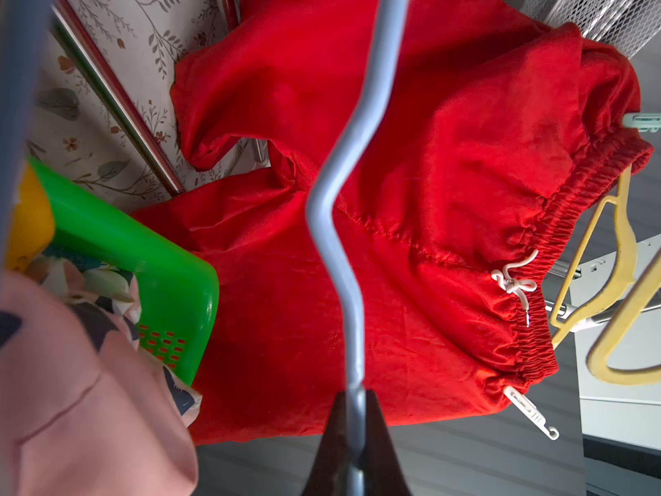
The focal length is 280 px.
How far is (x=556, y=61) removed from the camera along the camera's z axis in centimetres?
23.6

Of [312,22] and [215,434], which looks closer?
[312,22]

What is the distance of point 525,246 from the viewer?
0.958 feet

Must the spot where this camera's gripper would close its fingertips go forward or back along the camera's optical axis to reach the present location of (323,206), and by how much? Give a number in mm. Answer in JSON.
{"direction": "back", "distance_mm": 28}

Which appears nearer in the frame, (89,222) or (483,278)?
(89,222)

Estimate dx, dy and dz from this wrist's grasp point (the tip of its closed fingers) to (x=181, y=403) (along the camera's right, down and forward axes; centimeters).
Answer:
(-13.0, 7.0, 14.6)

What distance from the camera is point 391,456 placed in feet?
0.216

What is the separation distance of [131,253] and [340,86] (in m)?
0.246

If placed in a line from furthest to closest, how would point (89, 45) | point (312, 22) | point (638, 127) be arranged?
point (638, 127), point (312, 22), point (89, 45)

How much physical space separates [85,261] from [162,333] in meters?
0.110

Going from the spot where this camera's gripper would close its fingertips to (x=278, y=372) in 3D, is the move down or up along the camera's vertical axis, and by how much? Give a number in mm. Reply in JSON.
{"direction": "down", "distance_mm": 87}

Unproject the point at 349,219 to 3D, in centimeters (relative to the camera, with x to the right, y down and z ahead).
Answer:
(2.3, -3.0, 31.2)

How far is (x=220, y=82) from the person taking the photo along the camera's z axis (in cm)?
25.9

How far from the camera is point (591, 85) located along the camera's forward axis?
26.5cm

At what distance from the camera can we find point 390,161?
0.288 meters

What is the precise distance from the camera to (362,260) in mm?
310

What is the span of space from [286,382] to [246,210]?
192mm

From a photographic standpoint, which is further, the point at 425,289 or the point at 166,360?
the point at 425,289

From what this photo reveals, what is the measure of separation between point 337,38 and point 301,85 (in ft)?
0.180

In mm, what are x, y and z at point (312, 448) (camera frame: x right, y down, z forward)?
(-38, 423, 632)

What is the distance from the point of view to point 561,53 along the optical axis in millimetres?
233

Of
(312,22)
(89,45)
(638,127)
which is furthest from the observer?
(638,127)

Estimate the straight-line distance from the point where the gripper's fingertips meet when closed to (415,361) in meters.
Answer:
0.253

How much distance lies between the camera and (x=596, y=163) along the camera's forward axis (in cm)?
26.6

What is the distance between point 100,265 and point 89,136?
0.092 meters

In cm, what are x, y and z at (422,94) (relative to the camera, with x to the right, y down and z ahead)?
(9.3, -14.3, 27.1)

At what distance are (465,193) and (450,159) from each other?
0.133ft
